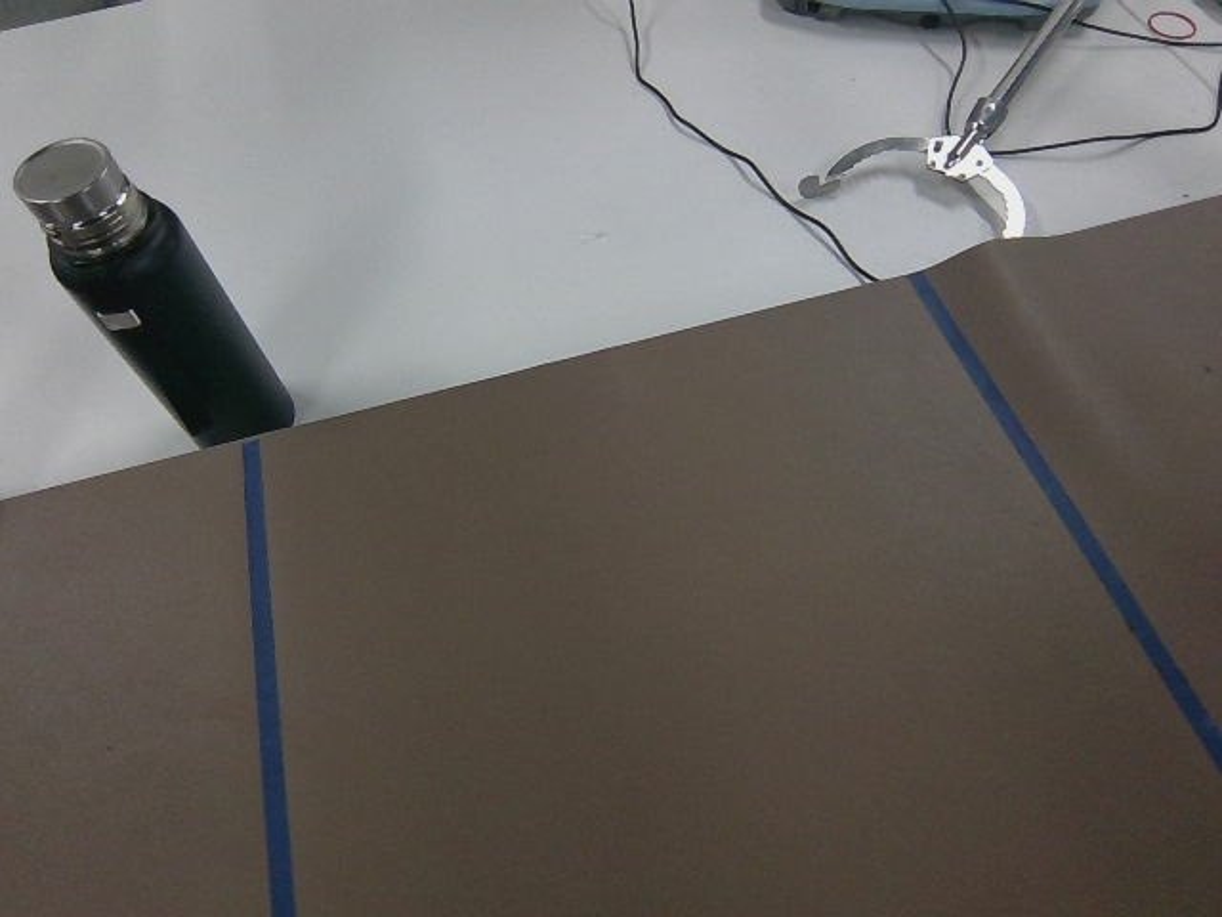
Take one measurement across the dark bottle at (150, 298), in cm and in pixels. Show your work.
Actual size ~ 7.0 cm
Endpoints: (106, 336), (201, 256)
Size in the image = sqrt((201 - 106)**2 + (336 - 256)**2) = 124 px
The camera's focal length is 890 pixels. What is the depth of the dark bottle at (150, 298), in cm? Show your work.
Depth = focal length * actual size / size in the image = 890 * 7.0 / 124 = 50.2 cm
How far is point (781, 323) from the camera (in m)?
0.520
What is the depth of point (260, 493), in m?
0.479
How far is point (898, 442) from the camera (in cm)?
47.4
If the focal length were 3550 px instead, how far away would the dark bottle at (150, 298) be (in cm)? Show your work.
Depth = focal length * actual size / size in the image = 3550 * 7.0 / 124 = 200.4 cm
